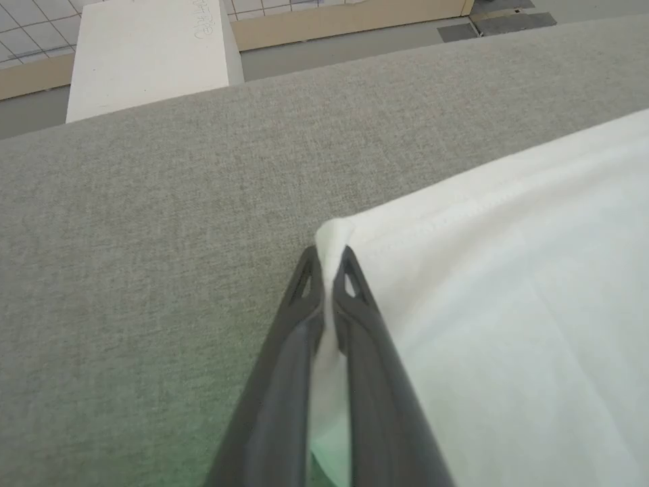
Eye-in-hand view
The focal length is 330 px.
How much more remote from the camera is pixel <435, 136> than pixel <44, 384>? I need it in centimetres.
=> 3.3
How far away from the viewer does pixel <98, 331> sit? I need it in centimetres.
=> 10.4
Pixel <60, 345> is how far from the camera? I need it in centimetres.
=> 10.3
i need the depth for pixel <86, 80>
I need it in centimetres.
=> 44.8
